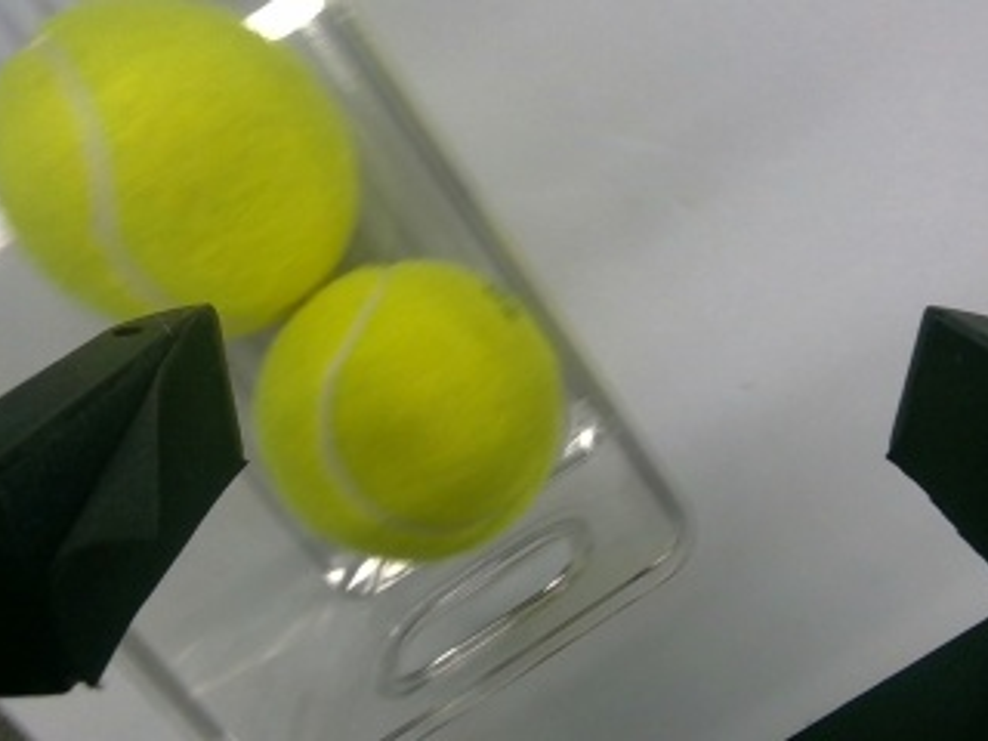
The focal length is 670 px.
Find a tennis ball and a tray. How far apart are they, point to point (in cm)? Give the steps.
Tennis ball: pixel (409, 393), depth ≈ 13.0 cm
Tray: pixel (297, 640), depth ≈ 19.6 cm
Gap across the image ≈ 8.8 cm
Depth gap = 19.6 − 13.0 = 6.6 cm
Total distance = √(gap across the image² + depth gap²) = √(8.8² + 6.6²) = 11.0 cm
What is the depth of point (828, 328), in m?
0.192
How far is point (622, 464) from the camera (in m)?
0.195
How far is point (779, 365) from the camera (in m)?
0.193
